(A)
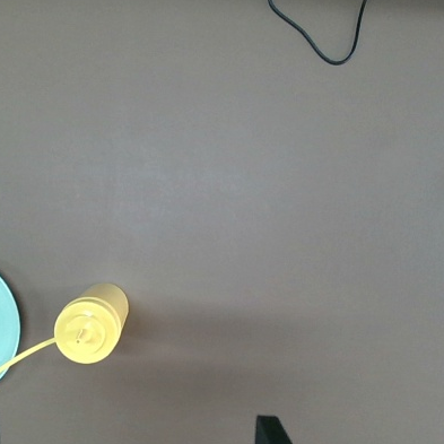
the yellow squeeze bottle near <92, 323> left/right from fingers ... left 5 cm
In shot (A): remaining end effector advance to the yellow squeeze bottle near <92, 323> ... 25 cm
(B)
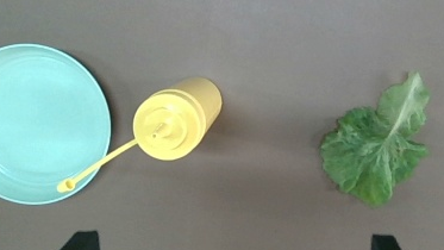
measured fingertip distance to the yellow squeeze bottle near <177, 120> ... 25 cm
